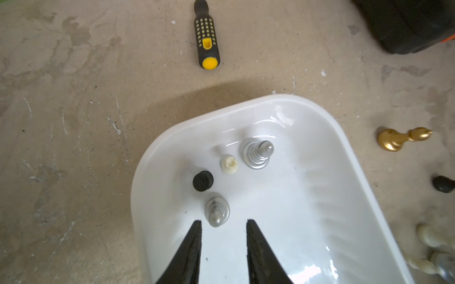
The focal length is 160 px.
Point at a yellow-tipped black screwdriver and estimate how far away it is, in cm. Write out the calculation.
Position in the image: (204, 25)
Edge pixels: (195, 35), (215, 33)
Size in pixels = √((215 − 195)² + (35 − 33)²) = 20 px
Real size ≈ 2.3 cm
Depth = focal length × real size / size in pixels = 160 × 2.3 / 20 = 18.4 cm
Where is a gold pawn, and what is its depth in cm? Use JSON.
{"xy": [391, 139], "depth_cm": 18.0}
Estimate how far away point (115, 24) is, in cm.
21.7
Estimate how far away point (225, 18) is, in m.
0.22
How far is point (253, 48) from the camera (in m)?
0.21
